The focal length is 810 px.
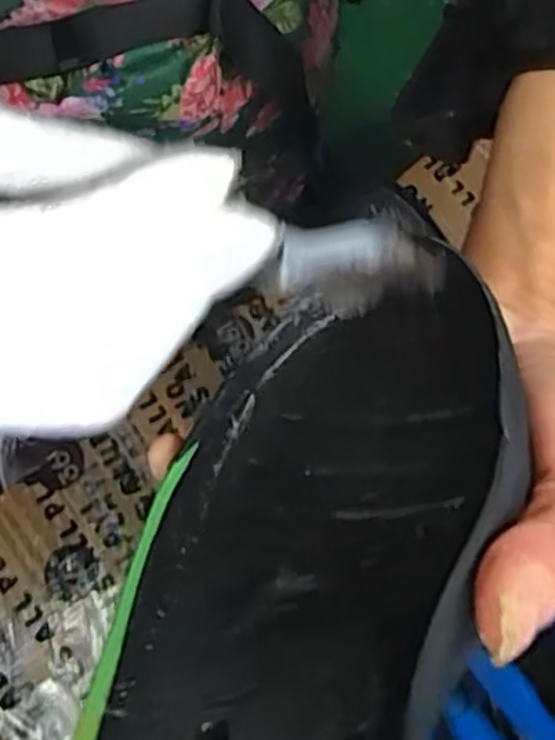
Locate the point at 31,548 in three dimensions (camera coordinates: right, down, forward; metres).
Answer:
(-0.161, 0.111, 0.538)

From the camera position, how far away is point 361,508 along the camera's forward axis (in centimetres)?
23.0

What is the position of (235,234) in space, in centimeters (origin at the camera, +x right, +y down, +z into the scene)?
(-1.1, -3.7, 21.4)

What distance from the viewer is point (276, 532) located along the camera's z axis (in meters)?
0.23

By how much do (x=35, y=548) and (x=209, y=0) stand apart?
36.8 centimetres

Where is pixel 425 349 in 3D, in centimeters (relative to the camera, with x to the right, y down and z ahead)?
(4.3, -0.8, 25.4)

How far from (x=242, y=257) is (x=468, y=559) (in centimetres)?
8.8

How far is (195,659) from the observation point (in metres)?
0.21

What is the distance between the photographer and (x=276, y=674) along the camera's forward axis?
199 millimetres

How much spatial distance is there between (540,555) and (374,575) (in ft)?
0.13

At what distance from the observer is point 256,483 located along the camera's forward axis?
0.807ft

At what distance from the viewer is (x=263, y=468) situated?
9.81 inches

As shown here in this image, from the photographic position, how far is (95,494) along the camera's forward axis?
1.795 ft

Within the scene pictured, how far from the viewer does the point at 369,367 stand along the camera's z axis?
0.855 feet

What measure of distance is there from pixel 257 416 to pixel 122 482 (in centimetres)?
31.0

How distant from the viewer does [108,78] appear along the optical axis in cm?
32.0
